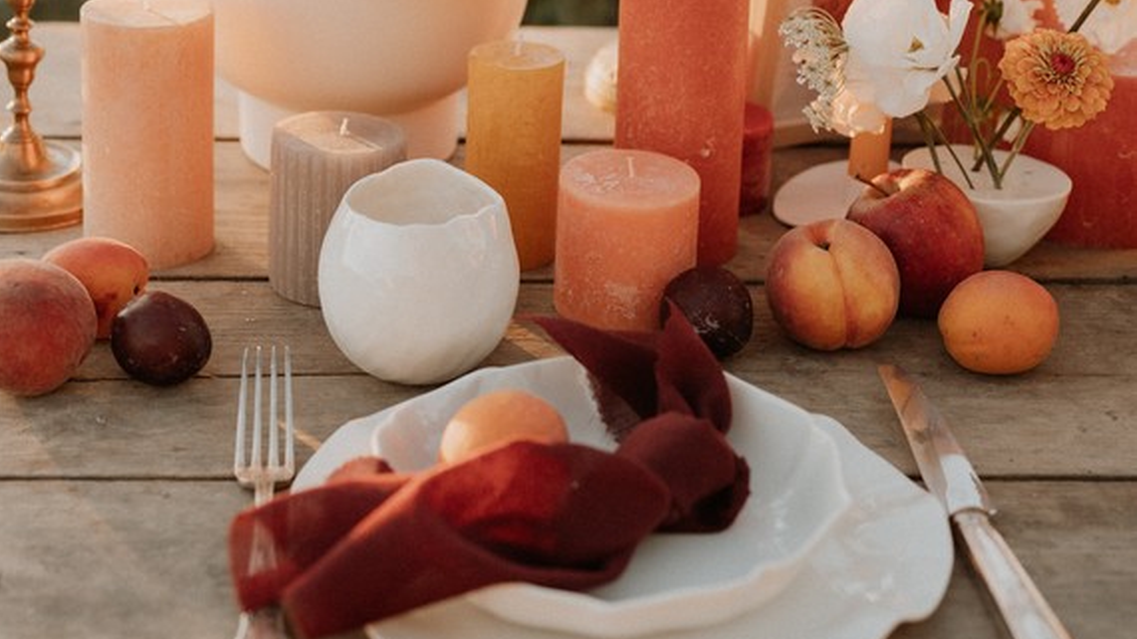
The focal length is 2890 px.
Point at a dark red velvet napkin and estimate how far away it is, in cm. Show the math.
Pixel: (508, 496)
Endpoints: (237, 596), (727, 417)
Apparent span = √((727 - 237)² + (596 - 417)²) = 522 px
True span ≈ 20.8 cm
Depth = focal length × true span / apparent span = 2890 × 20.8 / 522 = 115.2 cm
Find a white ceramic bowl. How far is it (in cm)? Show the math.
Pixel: (660, 558)
Endpoints: (373, 450), (823, 538)
Apparent span = √((823 - 373)² + (538 - 450)²) = 459 px
True span ≈ 19.0 cm
Depth = focal length × true span / apparent span = 2890 × 19.0 / 459 = 119.6 cm
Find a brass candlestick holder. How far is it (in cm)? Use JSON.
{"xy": [20, 150], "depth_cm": 155.4}
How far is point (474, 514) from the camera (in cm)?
114.6
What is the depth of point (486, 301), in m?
1.331
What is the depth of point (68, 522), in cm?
123.5
